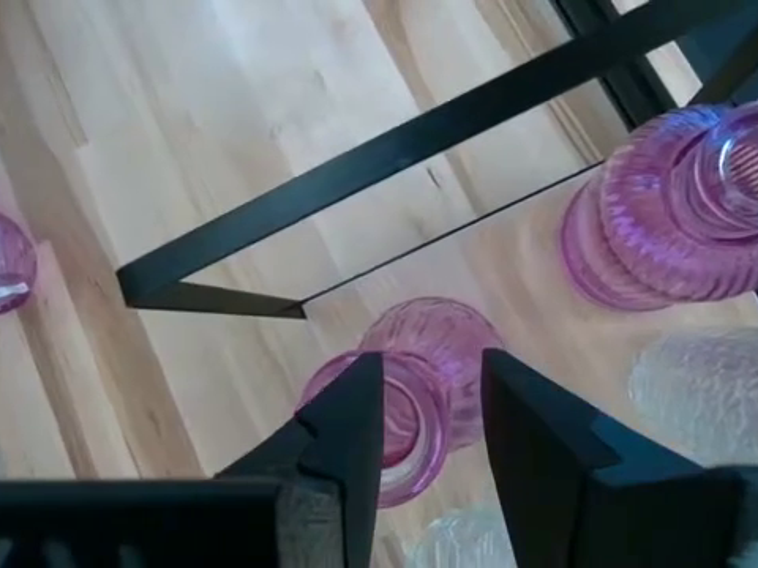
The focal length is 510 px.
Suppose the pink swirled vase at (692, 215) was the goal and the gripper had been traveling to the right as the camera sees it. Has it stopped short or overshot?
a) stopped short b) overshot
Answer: a)
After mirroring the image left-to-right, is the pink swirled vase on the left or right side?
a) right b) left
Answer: b)
